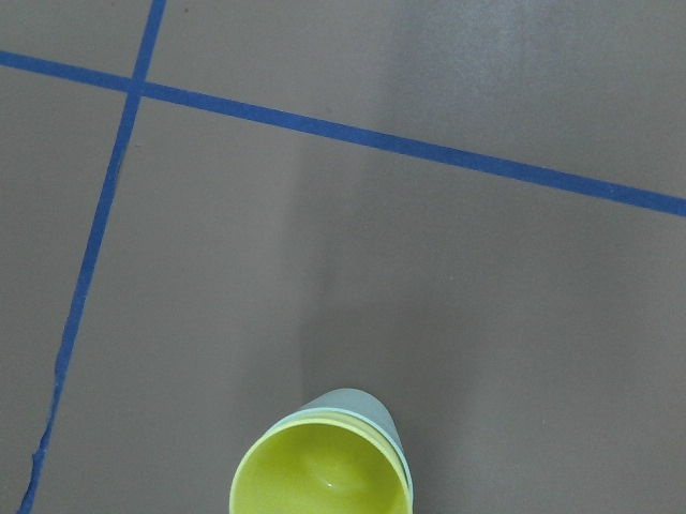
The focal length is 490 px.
1. From this vantage point, how far off is pixel 284,423 (millimeters)?
Approximately 232 millimeters.
2. I'd like the distance from the camera to pixel 173,138. Give it in millimeters.
I'd say 332 millimeters.
3. For this image, is pixel 151,377 less than 530 millimeters away from the camera? (Y/N)
Y
4. Is pixel 468,206 more distant from the camera than 160 millimeters? (Y/N)
Y
5. Under 200 millimeters from the camera, pixel 521,210? (Y/N)
N
6. Can you measure pixel 521,210 to pixel 570,289 (millimeters)?
Roughly 57 millimeters in a straight line.
7. Tell me the distance from the camera to pixel 217,171. Give it in millimeters.
It's roughly 329 millimeters from the lens.
8. Is it more than 240 millimeters from the camera to pixel 570,289? (Y/N)
Y
